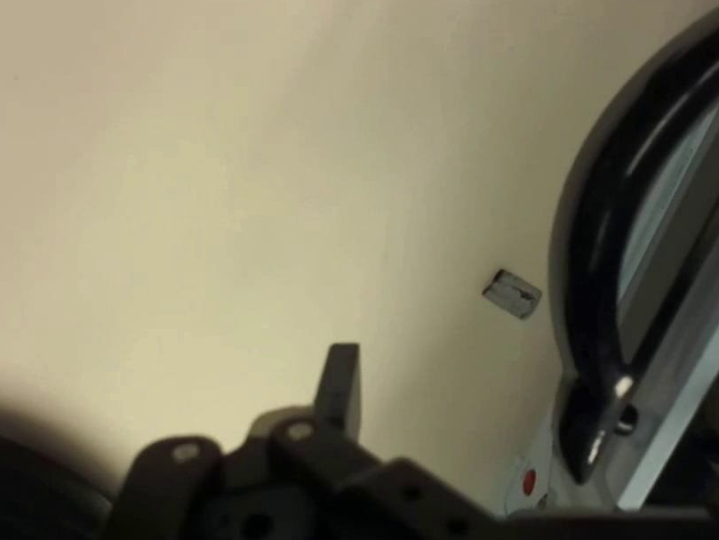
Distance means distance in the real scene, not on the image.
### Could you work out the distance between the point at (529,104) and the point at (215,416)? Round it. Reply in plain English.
The real-world distance between the point at (529,104) and the point at (215,416) is approximately 23cm.

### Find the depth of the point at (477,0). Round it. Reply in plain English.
In this image, the depth of the point at (477,0) is roughly 28cm.

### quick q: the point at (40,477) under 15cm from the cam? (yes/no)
no

